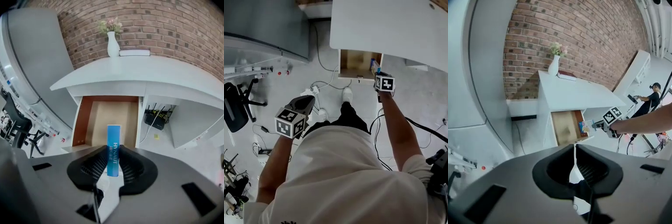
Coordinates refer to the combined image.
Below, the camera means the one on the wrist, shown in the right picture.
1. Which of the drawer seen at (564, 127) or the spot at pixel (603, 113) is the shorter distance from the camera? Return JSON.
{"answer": "drawer seen at (564, 127)"}
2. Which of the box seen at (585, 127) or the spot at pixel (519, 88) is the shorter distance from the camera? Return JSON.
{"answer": "box seen at (585, 127)"}
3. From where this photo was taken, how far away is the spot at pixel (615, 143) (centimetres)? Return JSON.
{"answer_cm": 131.3}
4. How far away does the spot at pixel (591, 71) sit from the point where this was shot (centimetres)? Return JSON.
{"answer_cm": 104.2}
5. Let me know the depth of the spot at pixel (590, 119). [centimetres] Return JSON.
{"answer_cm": 129.3}
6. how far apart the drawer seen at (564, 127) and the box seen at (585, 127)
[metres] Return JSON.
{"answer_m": 0.208}
